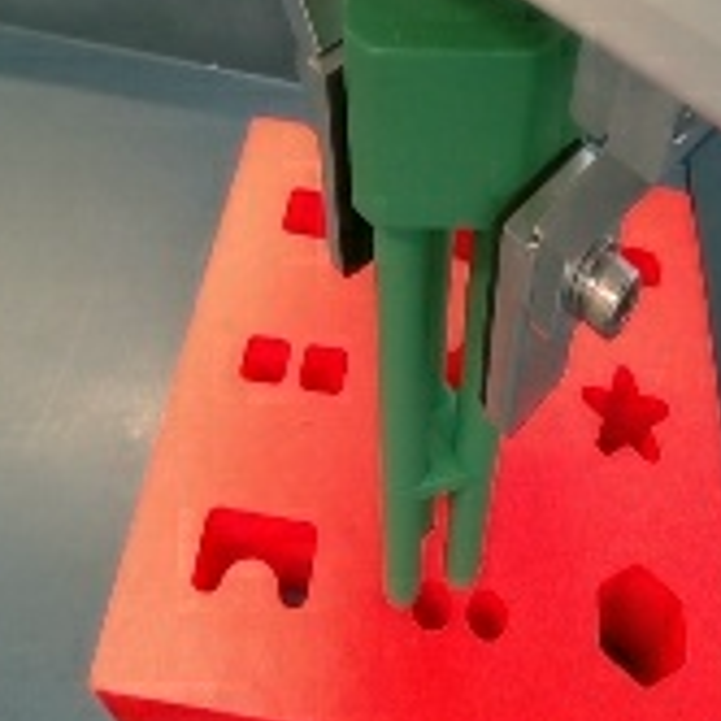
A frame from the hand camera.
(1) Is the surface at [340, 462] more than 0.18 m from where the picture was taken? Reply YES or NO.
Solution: YES
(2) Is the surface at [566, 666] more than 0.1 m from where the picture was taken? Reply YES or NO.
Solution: YES
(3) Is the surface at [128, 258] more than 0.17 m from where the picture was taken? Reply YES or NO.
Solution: YES
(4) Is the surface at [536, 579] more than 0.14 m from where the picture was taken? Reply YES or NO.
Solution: YES
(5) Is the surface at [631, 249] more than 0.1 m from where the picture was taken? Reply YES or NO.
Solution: YES
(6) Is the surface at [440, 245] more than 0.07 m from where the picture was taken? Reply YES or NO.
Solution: YES
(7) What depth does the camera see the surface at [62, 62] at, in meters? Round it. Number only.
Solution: 0.46
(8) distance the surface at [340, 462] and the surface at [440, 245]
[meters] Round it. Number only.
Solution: 0.14
